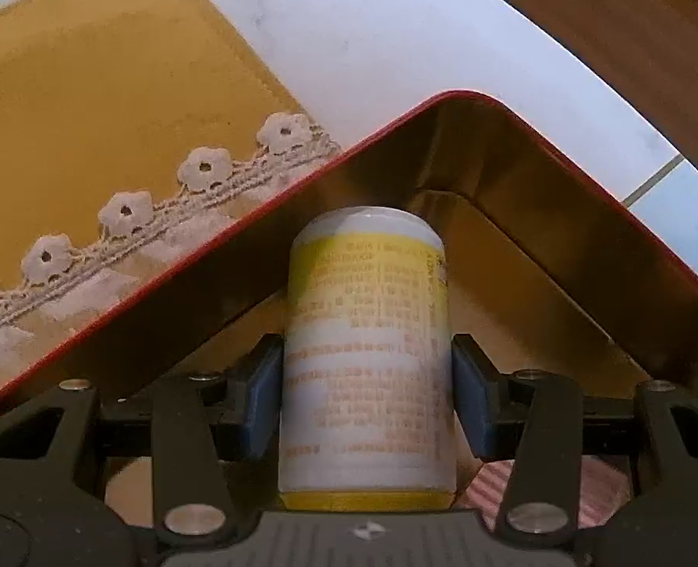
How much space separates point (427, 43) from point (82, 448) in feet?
0.787

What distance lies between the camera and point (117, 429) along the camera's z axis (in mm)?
93

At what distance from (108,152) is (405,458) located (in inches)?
6.94

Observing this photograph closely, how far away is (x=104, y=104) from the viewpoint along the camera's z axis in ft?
0.763

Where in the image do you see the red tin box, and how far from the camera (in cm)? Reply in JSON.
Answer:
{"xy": [631, 225], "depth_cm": 14.3}

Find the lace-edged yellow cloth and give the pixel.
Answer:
[7, 125]

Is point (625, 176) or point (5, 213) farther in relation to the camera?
point (625, 176)

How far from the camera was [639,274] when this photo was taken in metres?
0.153

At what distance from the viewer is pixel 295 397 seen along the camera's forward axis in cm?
12.8

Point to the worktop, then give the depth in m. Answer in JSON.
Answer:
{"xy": [387, 0], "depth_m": 0.271}

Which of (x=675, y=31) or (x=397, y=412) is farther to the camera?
(x=675, y=31)

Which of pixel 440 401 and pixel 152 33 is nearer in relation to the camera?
pixel 440 401

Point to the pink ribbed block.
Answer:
(595, 491)

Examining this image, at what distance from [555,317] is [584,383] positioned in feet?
0.082

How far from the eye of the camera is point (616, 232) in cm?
15.0

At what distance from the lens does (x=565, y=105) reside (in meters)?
0.246

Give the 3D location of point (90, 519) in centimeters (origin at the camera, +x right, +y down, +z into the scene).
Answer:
(-3.0, 2.9, 6.1)

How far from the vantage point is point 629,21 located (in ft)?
4.422

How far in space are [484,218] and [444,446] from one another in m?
0.097

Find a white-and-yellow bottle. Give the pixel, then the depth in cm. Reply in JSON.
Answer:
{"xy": [365, 350], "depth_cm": 12.6}

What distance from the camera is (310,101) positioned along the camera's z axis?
0.238m

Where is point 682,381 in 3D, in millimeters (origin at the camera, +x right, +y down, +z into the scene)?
(106, 35, 165)
